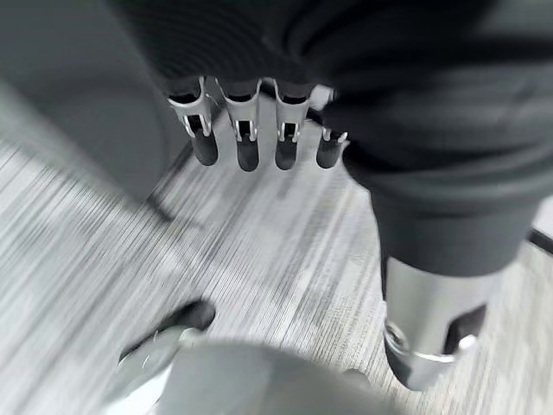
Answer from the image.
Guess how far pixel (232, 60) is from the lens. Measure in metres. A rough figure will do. 0.07 metres
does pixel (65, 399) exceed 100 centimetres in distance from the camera no
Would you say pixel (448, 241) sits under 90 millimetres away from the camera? yes
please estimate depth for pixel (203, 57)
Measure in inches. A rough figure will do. 3 inches
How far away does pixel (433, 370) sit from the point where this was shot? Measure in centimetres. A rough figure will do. 10 centimetres
